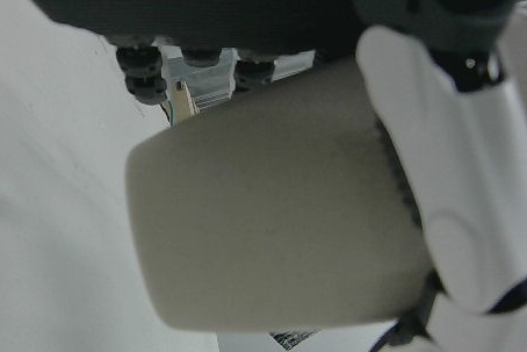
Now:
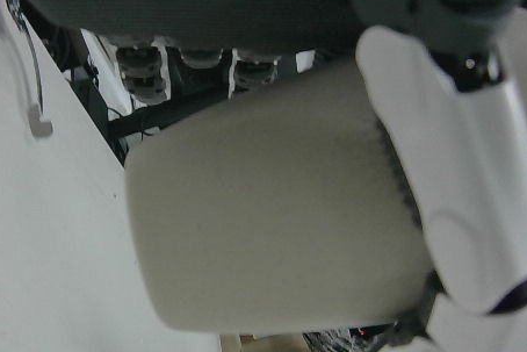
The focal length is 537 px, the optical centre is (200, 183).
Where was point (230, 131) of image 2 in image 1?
moved
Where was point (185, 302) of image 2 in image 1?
moved
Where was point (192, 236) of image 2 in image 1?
moved
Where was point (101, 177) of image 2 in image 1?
out of view
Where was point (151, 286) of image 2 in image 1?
moved
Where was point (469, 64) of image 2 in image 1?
on the gripper
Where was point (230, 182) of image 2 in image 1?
moved
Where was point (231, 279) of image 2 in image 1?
moved
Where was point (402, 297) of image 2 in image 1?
on the gripper
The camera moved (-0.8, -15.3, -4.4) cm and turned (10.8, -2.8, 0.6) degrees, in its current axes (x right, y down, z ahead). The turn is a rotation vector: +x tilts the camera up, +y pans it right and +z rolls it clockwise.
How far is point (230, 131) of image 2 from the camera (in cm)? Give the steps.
Match in image 1: it moved, so can't triangulate
Estimated depth ≈ 11.6 cm
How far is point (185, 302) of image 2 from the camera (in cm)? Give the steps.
Match in image 1: it moved, so can't triangulate
Estimated depth ≈ 12.2 cm
